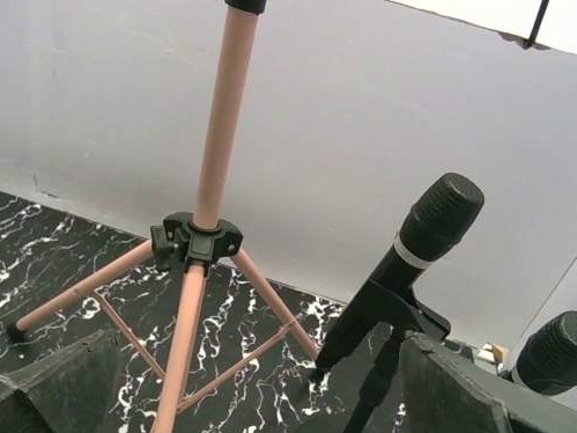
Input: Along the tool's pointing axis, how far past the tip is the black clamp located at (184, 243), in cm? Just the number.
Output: 18.3
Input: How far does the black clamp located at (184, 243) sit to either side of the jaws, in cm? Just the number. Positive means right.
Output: -6.3
